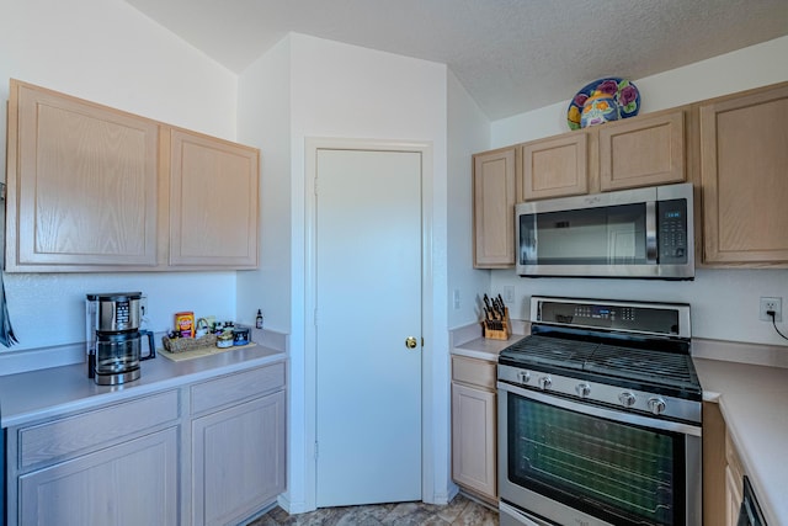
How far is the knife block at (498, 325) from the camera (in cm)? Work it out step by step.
Endpoints: (506, 306), (506, 340)
Real size ≈ 23.3 cm
Size in the image = 340 − 306 = 34 px
Focal length ≈ 340 px
Distance from the camera = focal length × real size / size in the image = 340 × 23.3 / 34 = 233.0 cm
